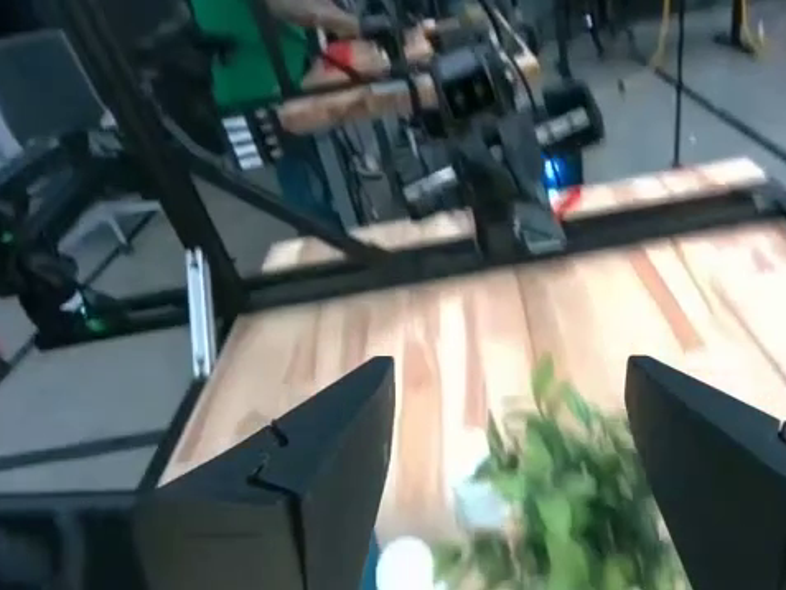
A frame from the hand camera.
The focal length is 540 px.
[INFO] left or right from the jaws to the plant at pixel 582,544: right
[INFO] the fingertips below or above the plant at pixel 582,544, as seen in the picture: above
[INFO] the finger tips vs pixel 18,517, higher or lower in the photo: higher
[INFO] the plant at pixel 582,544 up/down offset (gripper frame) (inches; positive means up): -5.6
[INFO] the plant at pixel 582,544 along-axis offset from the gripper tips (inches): 4.0
